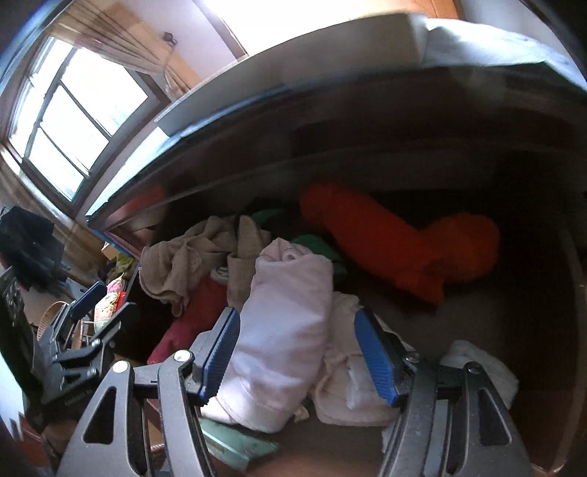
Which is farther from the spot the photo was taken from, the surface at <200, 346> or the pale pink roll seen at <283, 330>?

My answer is the pale pink roll seen at <283, 330>.

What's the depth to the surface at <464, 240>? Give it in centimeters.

14.3 centimeters, roughly.

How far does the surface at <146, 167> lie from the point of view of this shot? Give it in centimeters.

I'd estimate 19.1 centimeters.

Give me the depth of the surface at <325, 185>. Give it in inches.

I'd estimate 8.0 inches.

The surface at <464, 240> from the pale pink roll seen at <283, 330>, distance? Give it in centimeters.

Roughly 15.3 centimeters in a straight line.

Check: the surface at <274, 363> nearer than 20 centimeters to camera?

Yes.

